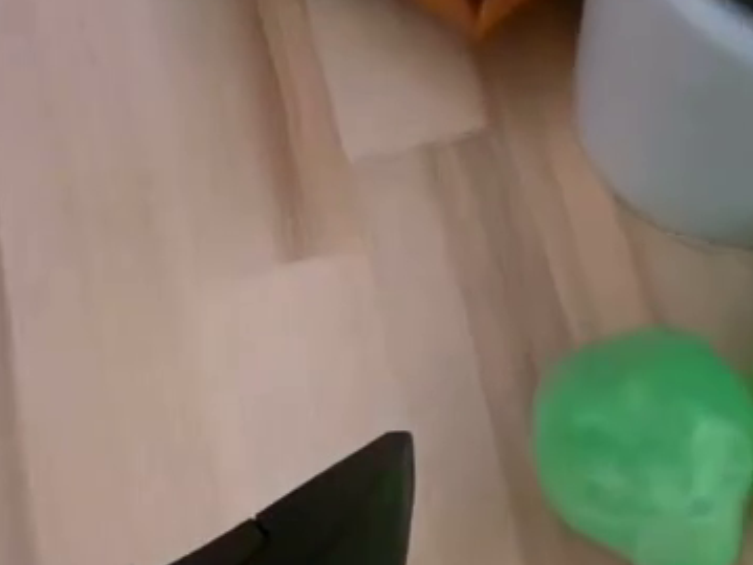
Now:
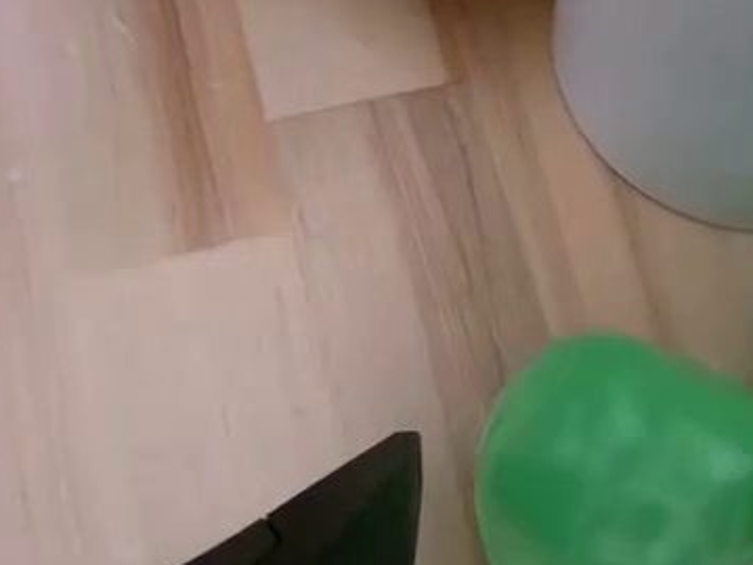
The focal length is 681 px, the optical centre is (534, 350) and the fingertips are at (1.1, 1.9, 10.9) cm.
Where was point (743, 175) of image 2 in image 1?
[721, 206]
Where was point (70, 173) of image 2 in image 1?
[196, 201]
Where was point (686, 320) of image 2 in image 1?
[680, 322]
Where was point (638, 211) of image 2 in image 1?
[640, 232]
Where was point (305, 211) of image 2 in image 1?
[377, 234]
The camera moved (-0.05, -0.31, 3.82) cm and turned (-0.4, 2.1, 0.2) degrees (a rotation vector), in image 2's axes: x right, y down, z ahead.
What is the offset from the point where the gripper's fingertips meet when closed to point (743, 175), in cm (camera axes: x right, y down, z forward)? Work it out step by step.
In image 1: (721, 206)
Lens distortion: small
With the camera's turn undone = (721, 206) rotated by (0.4, -2.1, -0.2) degrees = (694, 202)
Disparity in x = 694 - 743 = -49 px
Pixels from centre = 694 - 534 = 160 px
Depth = (focal length * move right - pixels from centre * move ahead) / disparity = (681 * (-0.05) - 160 * 3.82) / (-49) = (-34.05 - 611.2) / (-49) = -645.25 / (-49) = 13.2 cm
Right of the camera = (x - centre x) * depth / focal length = (743 - 534) * 13.2 / 681 = 4.1 cm
Down from the camera = (y - centre y) * depth / focal length = (175 - 350) * 13.2 / 681 = -3.4 cm
From the fingertips = (right, down, depth) - fingertips = (4.1, -3.4, 13.2) - (1.1, 1.9, 10.9) = (3.0, -5.3, 2.3) cm
Between the fingers? no
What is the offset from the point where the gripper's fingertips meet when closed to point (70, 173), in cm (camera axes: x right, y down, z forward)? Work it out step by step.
In image 1: (196, 201)
Lens distortion: small
With the camera's turn undone = (196, 201) rotated by (0.4, -2.1, -0.2) degrees = (163, 194)
Disparity in x = 163 - 70 = 93 px
Pixels from centre = 163 - 534 = -371 px
Depth = (focal length * move right - pixels from centre * move ahead) / disparity = (681 * (-0.05) - (-371) * 3.82) / 93 = (-34.05 - (-1417.22)) / 93 = 1383.17 / 93 = 14.9 cm
Right of the camera ≈ -10.3 cm
Down from the camera ≈ -3.9 cm
From the fingertips = (right, down, depth) - fingertips = (-10.3, -3.9, 14.9) - (1.1, 1.9, 10.9) = (-11.4, -5.8, 4.0) cm
Between the fingers? no
